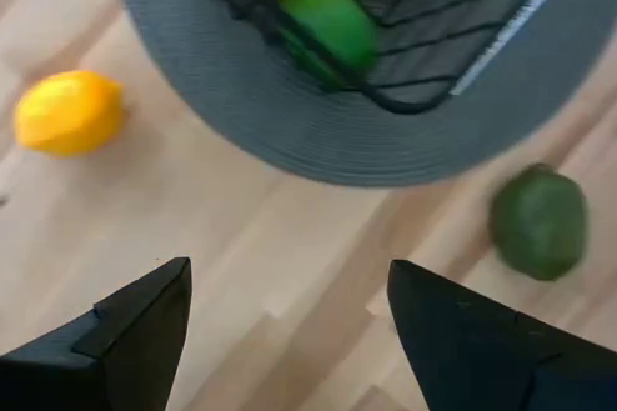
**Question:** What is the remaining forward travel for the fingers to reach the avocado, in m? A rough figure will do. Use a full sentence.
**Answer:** The forward offset of the avocado from the gripper's fingertips along the gripper's pointing direction is 0.14 meters.

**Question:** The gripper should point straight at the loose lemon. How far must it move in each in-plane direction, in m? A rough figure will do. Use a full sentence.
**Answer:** The planar move that aligns the end effector with the loose lemon is 0.12 meters left and 0.03 meters up.

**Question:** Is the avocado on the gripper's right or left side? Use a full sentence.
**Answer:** With respect to the fingers, the avocado is located on the right.

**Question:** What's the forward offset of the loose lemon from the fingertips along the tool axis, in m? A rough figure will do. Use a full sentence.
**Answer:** The forward distance from the fingertips along the tool axis to the loose lemon is 0.15 meters.

